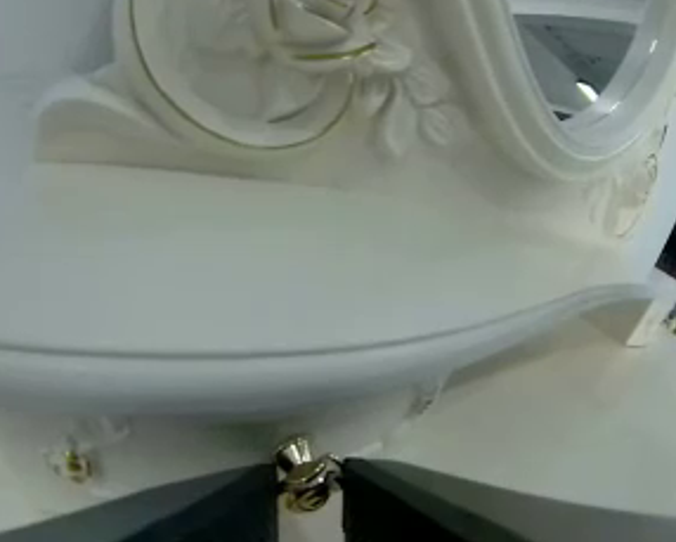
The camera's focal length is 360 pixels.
The estimated depth of point (459, 50) from the camera is 7.9 inches.
Point (424, 448) sits 7.1 inches from the camera.
Point (398, 155) lies at roughly 8.7 inches from the camera.
